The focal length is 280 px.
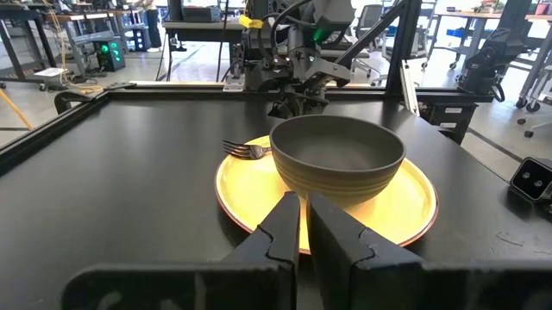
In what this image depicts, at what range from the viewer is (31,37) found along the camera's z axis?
133.87 inches

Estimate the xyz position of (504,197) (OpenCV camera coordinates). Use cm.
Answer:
(29.2, 5.2, 35.7)

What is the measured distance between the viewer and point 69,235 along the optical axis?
0.291 meters

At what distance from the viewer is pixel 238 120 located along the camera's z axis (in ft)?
1.879

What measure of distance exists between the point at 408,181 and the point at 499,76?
59.4 cm

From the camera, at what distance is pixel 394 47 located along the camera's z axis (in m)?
0.691

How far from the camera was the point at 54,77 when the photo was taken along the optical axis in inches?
129.70

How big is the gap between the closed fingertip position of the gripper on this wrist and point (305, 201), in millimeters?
207

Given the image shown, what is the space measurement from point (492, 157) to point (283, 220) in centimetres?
263.6

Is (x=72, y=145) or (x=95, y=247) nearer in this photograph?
(x=95, y=247)

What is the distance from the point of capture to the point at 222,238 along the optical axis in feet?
0.957

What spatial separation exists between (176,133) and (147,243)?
0.889 ft

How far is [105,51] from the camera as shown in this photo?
377.4 centimetres

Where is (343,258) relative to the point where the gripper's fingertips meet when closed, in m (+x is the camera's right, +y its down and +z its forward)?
(0.005, 0.004, -0.046)

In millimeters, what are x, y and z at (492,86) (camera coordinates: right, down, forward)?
(562, -187, 725)

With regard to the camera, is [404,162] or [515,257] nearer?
[515,257]

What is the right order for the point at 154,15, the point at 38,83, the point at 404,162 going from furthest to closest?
the point at 154,15
the point at 38,83
the point at 404,162

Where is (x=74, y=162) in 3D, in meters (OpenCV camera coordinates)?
(-0.309, 0.007, 0.419)

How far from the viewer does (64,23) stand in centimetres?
336.1

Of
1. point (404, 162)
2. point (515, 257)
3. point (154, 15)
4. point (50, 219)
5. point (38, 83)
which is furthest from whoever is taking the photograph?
point (154, 15)

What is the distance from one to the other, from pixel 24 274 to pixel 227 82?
0.593 metres

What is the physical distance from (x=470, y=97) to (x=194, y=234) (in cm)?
77.5

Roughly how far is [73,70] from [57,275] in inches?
171.79

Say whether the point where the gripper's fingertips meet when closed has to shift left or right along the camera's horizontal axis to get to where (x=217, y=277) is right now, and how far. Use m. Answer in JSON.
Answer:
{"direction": "left", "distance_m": 0.018}

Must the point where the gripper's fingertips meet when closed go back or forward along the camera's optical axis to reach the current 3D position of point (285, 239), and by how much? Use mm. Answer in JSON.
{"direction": "back", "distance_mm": 42}

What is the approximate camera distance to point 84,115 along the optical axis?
1.892ft

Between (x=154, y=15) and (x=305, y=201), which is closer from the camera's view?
(x=305, y=201)
